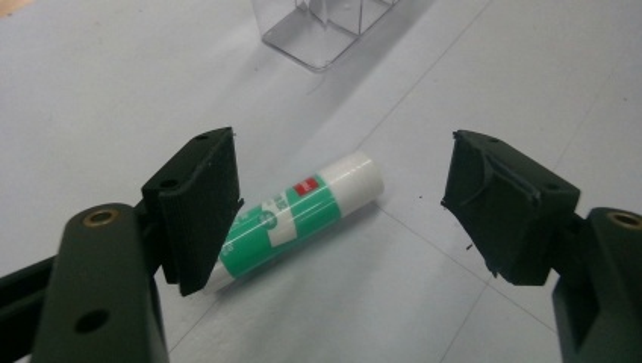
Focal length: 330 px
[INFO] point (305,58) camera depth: 0.221 m
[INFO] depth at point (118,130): 0.204 m
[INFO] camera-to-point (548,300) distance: 0.146 m
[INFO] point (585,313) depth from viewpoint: 0.065 m
